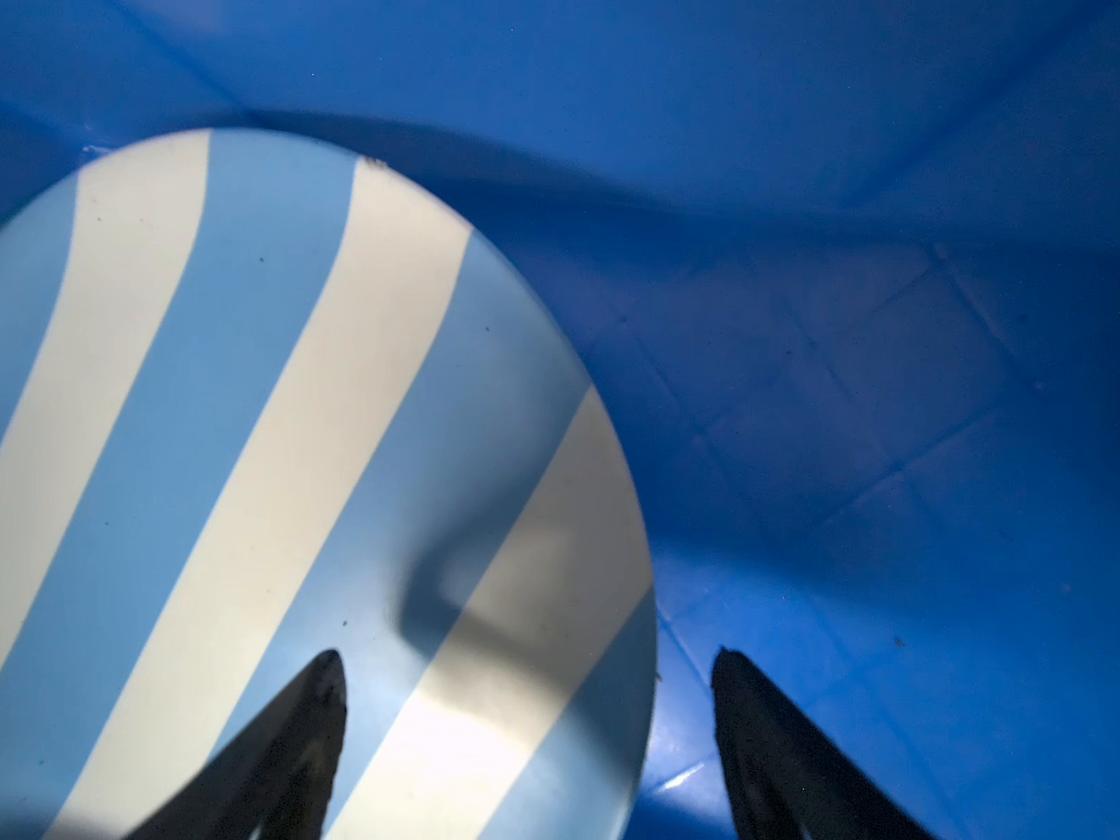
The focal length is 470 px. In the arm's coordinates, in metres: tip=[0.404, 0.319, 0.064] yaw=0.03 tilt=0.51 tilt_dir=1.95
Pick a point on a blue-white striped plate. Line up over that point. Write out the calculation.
Blue-white striped plate: at (255, 439)
Where the gripper would land: (531, 666)
Offset right in the image ≈ -0.067 m
Offset up in the image ≈ 0.044 m
Image right, in the arm's axes = (cos(yaw), sin(yaw)) = (cos(0.03), sin(0.03)) = (1.000, 0.030)
Image up, in the arm's axes = (-sin(yaw), cos(yaw)) = (-0.030, 1.000)
Move = offset right * image right + offset up * image up = -0.067 * (1.000, 0.030) + 0.044 * (-0.030, 1.000) = (-0.068, 0.042) m
Goal = tip + move = (0.404, 0.319) + (-0.068, 0.042) = (0.336, 0.361) m
Distance to move = sqrt((-0.068)^2 + 0.042^2) = 0.080 m
Lined up before moving (within 0.02 m)? 0.080 >= 0.02, so no
